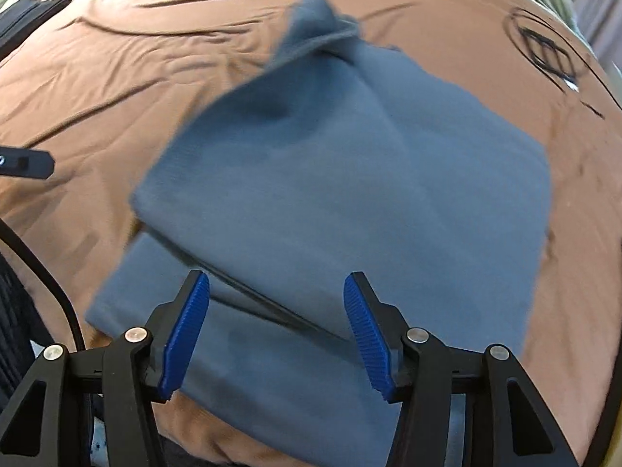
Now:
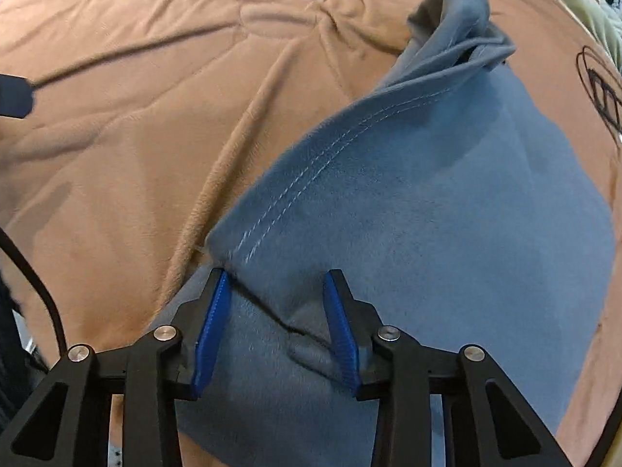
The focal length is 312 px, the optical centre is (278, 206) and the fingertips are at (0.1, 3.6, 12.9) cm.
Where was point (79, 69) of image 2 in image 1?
[59, 129]
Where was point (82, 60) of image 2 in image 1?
[61, 123]
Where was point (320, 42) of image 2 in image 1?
[220, 78]
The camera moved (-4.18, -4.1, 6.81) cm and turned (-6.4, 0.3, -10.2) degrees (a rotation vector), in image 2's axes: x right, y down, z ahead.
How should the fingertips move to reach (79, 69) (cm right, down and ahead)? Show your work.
In image 1: (59, 129)
Lens distortion: too large to triangulate
Estimated depth ≈ 18.0 cm
Right of the camera ≈ -14.9 cm
Down from the camera ≈ -10.3 cm
Offset = (right, down, depth) − fingertips = (-14.9, -10.3, 18.0) − (0.1, 3.6, 12.9) = (-15.0, -13.9, 5.1) cm
Is that point where the fingertips would close? no
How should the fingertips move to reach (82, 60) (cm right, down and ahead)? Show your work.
In image 1: (61, 123)
Lens distortion: too large to triangulate
Estimated depth ≈ 18.2 cm
Right of the camera ≈ -14.9 cm
Down from the camera ≈ -11.1 cm
Offset = (right, down, depth) − fingertips = (-14.9, -11.1, 18.2) − (0.1, 3.6, 12.9) = (-15.0, -14.7, 5.3) cm
Is that point where the fingertips would close? no
